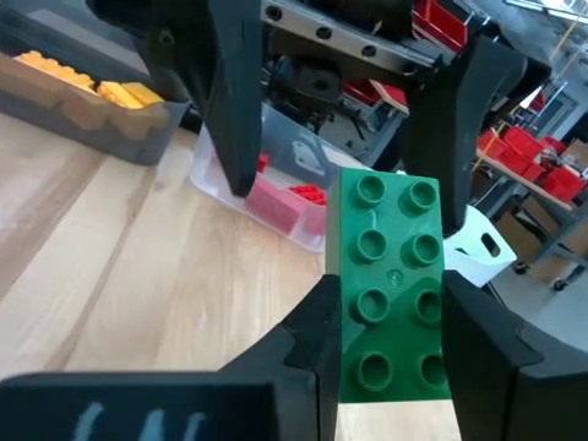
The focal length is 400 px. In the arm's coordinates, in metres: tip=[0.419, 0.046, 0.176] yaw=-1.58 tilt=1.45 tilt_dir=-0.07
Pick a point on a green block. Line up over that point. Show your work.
Green block: pixel (385, 239)
Where the gripper would land: (383, 291)
Error right in the picture ≈ -0.009 m
Error up in the picture ≈ 0.000 m
Picture right, in the arm's axes = (cos(yaw), sin(yaw)) = (cos(-1.58), sin(-1.58)) = (-0.009, -1.000)
Picture up, in the arm's axes = (-sin(yaw), cos(yaw)) = (1.000, -0.009)
Move = error right * picture right + error up * picture up = -0.009 * (-0.009, -1.000) + 0.000 * (1.000, -0.009) = (0.000, 0.009) m
New position = tip + move = (0.419, 0.046) + (0.000, 0.009) = (0.419, 0.055) m
Length of the move = sqrt(0.000^2 + 0.009^2) = 0.009 m
Lined up already (within 0.02 m)? 0.009 < 0.02, so yes
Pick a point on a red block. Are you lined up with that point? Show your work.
Red block: pixel (273, 203)
Where the gripper would land: (383, 291)
Error right in the picture ≈ -0.025 m
Error up in the picture ≈ 0.289 m
Picture right, in the arm's axes = (cos(yaw), sin(yaw)) = (cos(-1.58), sin(-1.58)) = (-0.009, -1.000)
Picture up, in the arm's axes = (-sin(yaw), cos(yaw)) = (1.000, -0.009)
Move = error right * picture right + error up * picture up = -0.025 * (-0.009, -1.000) + 0.289 * (1.000, -0.009) = (0.289, 0.022) m
New position = tip + move = (0.419, 0.046) + (0.289, 0.022) = (0.708, 0.068) m
Length of the move = sqrt(0.289^2 + 0.022^2) = 0.290 m
Lined up (within 0.02 m)? 0.290 >= 0.02, so no
